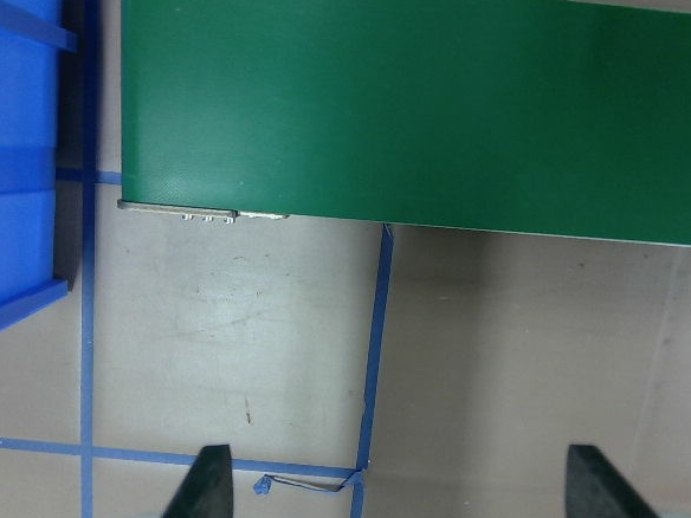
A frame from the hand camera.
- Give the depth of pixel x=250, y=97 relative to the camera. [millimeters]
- ~359 millimeters
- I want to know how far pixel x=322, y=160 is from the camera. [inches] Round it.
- ~14 inches
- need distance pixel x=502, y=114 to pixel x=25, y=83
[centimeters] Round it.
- ~32 centimeters
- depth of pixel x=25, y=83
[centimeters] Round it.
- ~38 centimeters
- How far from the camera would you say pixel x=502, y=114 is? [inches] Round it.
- ~14 inches
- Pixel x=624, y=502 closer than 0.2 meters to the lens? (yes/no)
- yes
